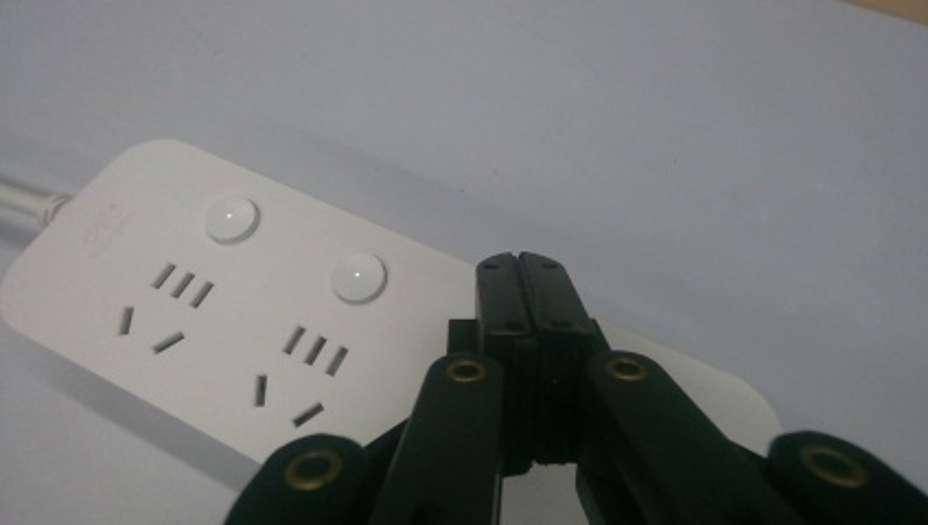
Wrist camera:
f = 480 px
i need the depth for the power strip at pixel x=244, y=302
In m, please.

0.125

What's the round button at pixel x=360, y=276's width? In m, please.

0.015

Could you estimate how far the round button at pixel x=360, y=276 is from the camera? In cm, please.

12.7

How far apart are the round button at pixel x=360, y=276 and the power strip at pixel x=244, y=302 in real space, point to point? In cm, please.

3.1

